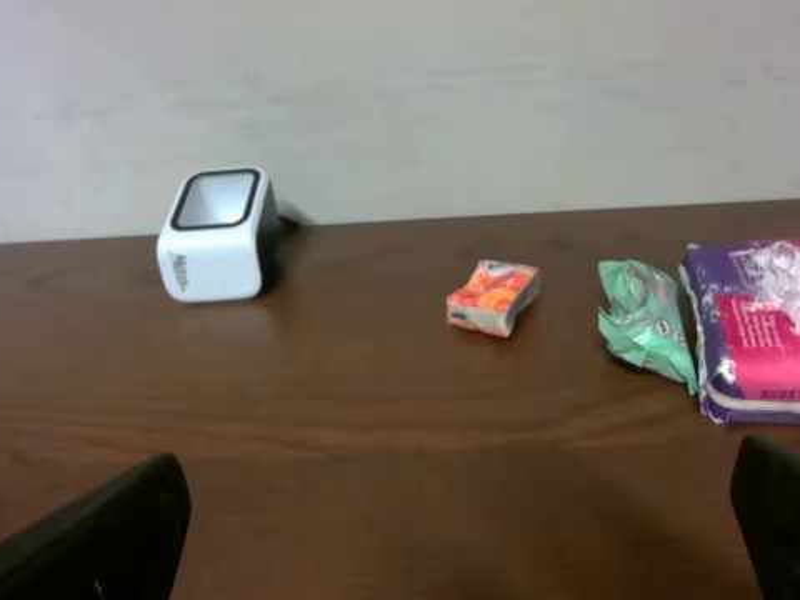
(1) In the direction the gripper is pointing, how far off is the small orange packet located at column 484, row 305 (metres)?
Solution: 0.290 m
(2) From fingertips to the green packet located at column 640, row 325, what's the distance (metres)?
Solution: 0.289 m
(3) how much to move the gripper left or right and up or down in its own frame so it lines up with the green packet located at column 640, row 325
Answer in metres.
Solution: right: 0.124 m, down: 0.092 m
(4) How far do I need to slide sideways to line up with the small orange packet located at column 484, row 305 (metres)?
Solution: right: 0.025 m
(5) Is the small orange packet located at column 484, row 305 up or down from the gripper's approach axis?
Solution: down
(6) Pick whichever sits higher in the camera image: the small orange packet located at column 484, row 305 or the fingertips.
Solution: the small orange packet located at column 484, row 305
